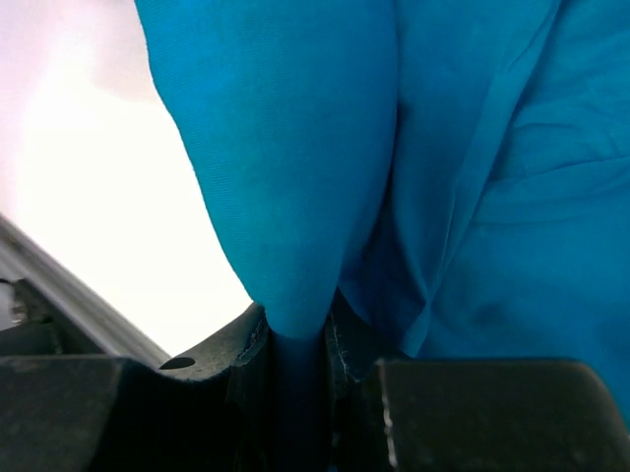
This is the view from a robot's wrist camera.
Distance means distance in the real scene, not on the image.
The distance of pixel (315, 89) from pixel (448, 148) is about 5.6cm.
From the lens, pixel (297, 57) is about 9.0cm away.
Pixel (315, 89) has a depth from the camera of 9.3cm.
